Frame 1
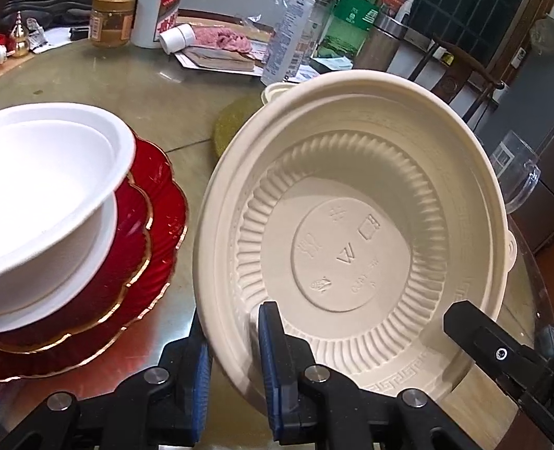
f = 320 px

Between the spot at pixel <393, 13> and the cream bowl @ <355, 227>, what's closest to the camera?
the cream bowl @ <355, 227>
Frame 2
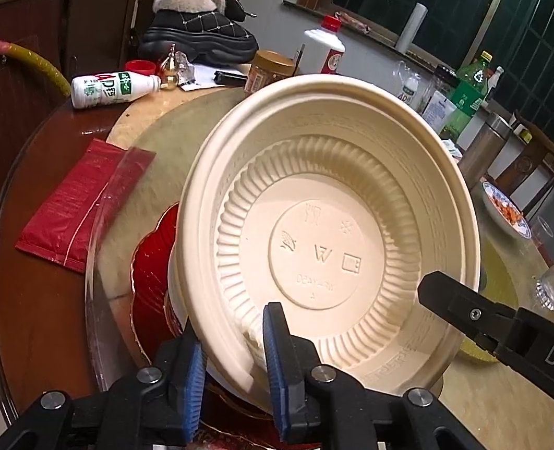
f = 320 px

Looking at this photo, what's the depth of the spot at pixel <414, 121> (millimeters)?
about 143 mm
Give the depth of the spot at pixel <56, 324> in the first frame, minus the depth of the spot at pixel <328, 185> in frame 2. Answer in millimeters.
-48 mm
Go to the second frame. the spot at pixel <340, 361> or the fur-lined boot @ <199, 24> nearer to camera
the spot at pixel <340, 361>
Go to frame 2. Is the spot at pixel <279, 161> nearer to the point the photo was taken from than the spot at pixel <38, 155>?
yes
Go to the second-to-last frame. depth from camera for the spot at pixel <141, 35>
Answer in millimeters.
about 424 mm
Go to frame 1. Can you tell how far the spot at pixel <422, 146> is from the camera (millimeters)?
about 142 mm
